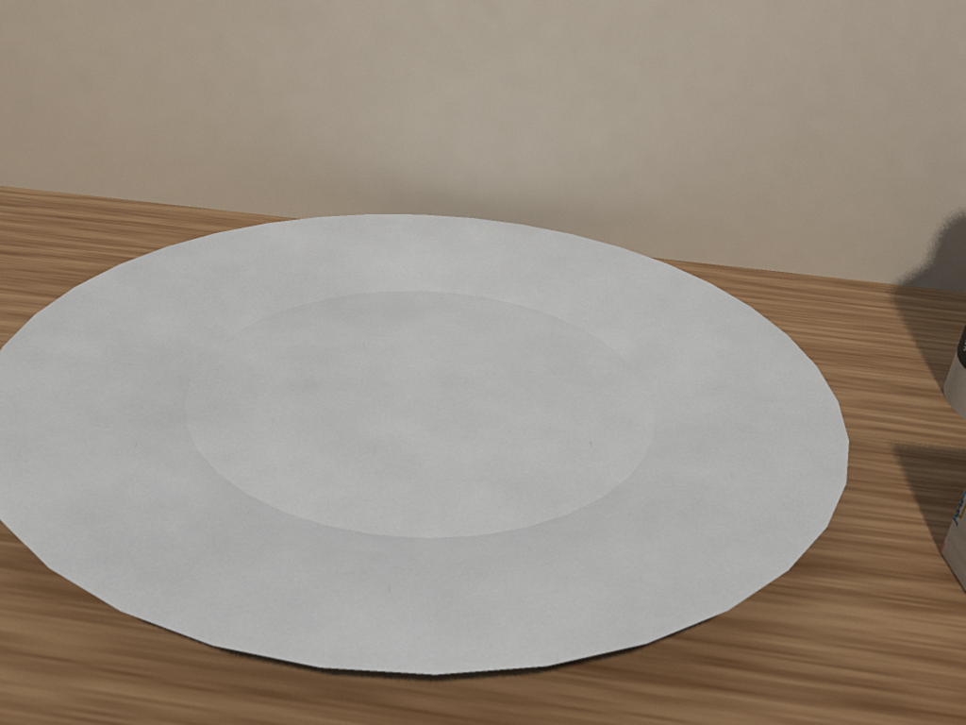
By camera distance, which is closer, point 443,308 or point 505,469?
point 505,469

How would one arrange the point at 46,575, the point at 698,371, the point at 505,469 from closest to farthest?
1. the point at 46,575
2. the point at 505,469
3. the point at 698,371

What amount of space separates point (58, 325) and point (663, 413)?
0.195 meters

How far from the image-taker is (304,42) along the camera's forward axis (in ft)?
1.284

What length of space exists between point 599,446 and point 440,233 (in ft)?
0.492

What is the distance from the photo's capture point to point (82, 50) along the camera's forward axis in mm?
406

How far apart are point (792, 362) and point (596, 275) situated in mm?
90

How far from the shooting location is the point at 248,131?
0.413 metres

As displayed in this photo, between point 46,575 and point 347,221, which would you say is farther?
point 347,221

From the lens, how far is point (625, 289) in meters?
0.356

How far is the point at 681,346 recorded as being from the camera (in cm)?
32.0

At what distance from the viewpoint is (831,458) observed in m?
0.255

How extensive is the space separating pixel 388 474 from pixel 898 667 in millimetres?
134

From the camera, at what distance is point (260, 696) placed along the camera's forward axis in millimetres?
191

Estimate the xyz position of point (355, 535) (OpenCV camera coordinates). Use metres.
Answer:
(-0.032, 0.043, 0.230)

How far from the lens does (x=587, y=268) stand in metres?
0.369

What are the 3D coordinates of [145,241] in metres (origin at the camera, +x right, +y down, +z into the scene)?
(-0.144, -0.052, 0.395)

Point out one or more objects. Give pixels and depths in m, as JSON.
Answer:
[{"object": "plate", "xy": [413, 444], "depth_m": 0.268}]
